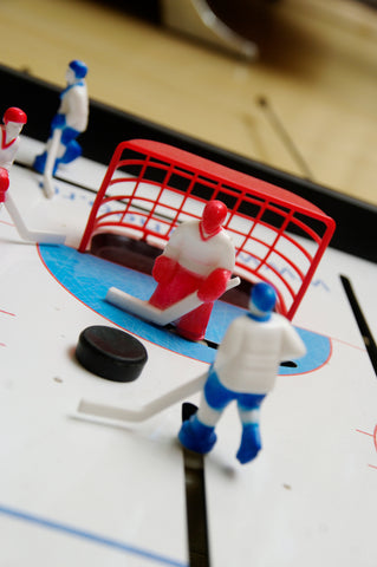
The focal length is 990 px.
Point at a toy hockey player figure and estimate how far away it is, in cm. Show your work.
Location: (242, 373)
Edges: (207, 451), (275, 295)
Size in pixels = sqrt((275 - 207)^2 + (451 - 295)^2) = 170 px
Physical size ≈ 5.3 cm
Distance from the camera = focal length * physical size / size in pixels = 990 * 5.3 / 170 = 30.9 cm
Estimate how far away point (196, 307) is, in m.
0.38
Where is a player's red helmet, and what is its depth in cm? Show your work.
Location: (214, 216)
Edges: (208, 233), (219, 201)
Size in pixels = sqrt((219 - 208)^2 + (233 - 201)^2) = 34 px
Physical size ≈ 1.2 cm
Distance from the camera = focal length * physical size / size in pixels = 990 * 1.2 / 34 = 34.9 cm
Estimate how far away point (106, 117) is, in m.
0.53
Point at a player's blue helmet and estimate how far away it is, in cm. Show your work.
Location: (262, 300)
Edges: (261, 317), (264, 282)
Size in pixels = sqrt((264 - 261)^2 + (317 - 282)^2) = 35 px
Physical size ≈ 1.0 cm
Distance from the camera = focal length * physical size / size in pixels = 990 * 1.0 / 35 = 28.3 cm
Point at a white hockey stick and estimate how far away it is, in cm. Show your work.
Location: (155, 311)
Edges: (109, 302), (239, 282)
Size in pixels = sqrt((239 - 109)^2 + (302 - 282)^2) = 132 px
Physical size ≈ 5.1 cm
Distance from the camera = focal length * physical size / size in pixels = 990 * 5.1 / 132 = 38.2 cm
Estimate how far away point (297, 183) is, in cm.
55.0
